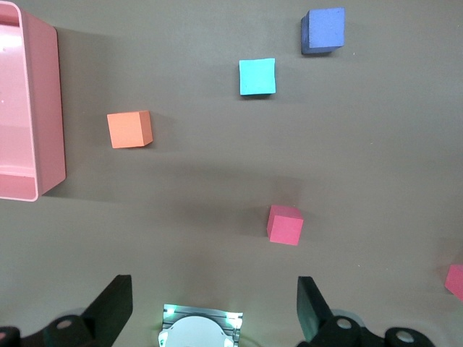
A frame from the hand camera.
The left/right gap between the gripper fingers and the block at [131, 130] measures 17.7 cm left.
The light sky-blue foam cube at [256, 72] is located 40.3 cm from the end effector's fingertips.
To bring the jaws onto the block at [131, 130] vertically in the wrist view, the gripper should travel 11.6 cm up.
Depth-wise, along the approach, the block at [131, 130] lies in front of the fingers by 35.5 cm.
